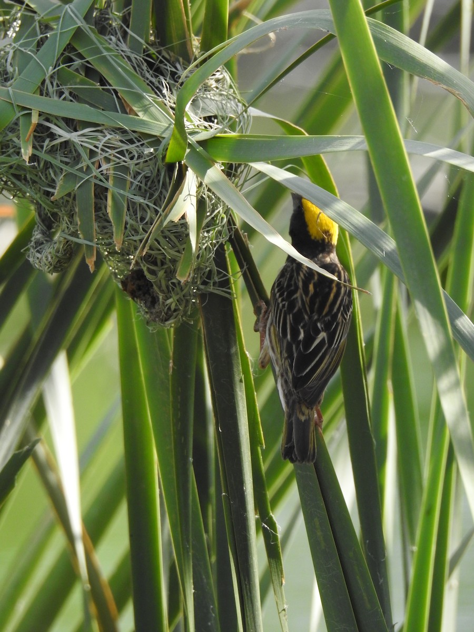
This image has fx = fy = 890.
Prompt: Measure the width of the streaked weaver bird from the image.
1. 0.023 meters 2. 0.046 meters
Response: 2

